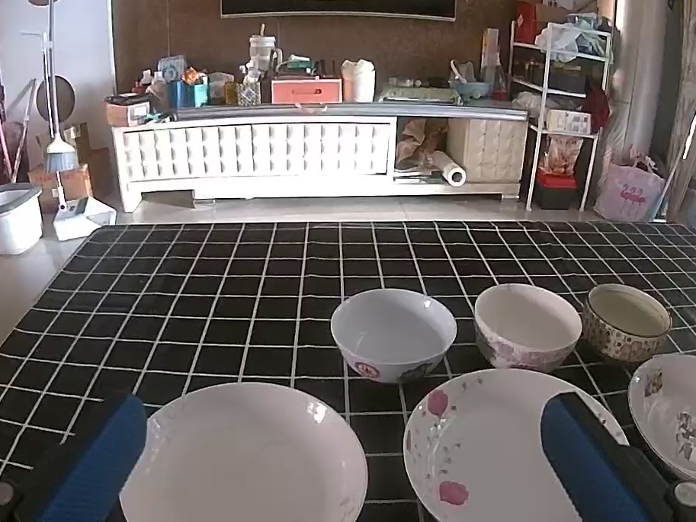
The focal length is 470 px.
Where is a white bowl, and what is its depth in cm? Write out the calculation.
Position in the image: (391, 334)
Edges: (333, 335), (455, 335)
Size in pixels = 455 - 333 = 122 px
Physical size ≈ 11.3 cm
Depth = focal length * physical size / size in pixels = 470 * 11.3 / 122 = 43.5 cm
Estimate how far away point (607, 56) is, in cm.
163.4
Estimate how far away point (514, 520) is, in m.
0.279
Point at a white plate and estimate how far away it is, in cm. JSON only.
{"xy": [247, 482], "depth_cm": 31.2}
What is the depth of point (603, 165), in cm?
188.3
